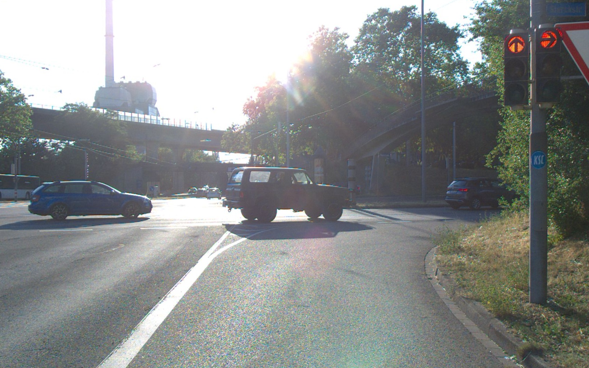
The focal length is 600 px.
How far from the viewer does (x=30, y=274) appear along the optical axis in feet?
32.4

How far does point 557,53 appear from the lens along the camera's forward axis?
22.0 feet

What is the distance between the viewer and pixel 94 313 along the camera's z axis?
7.00 meters

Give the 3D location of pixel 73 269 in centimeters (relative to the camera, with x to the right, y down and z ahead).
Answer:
(-380, 141, 1030)

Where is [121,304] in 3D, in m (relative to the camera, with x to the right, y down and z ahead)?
(-2.15, 1.43, 7.44)

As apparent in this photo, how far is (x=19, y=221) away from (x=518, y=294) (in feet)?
67.3

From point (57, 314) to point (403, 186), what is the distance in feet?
222

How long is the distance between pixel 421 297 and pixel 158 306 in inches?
137

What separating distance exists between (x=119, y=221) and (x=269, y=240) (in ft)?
29.3

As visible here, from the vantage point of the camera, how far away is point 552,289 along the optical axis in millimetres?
7592

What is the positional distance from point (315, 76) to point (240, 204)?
58326 millimetres

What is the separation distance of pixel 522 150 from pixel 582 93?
3064mm

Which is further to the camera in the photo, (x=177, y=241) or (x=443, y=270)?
(x=177, y=241)

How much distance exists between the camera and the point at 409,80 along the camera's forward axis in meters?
72.0

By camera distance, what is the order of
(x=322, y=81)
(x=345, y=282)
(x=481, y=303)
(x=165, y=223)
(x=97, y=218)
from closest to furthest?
(x=481, y=303) < (x=345, y=282) < (x=165, y=223) < (x=97, y=218) < (x=322, y=81)

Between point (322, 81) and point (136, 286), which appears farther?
point (322, 81)

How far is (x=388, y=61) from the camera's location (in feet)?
243

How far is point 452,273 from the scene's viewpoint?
930 cm

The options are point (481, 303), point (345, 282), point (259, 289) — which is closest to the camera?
point (481, 303)

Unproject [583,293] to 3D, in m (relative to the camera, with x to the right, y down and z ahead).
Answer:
(3.53, 1.27, 7.30)

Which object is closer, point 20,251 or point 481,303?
point 481,303

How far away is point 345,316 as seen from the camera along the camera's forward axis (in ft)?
22.0

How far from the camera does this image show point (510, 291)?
7301 millimetres
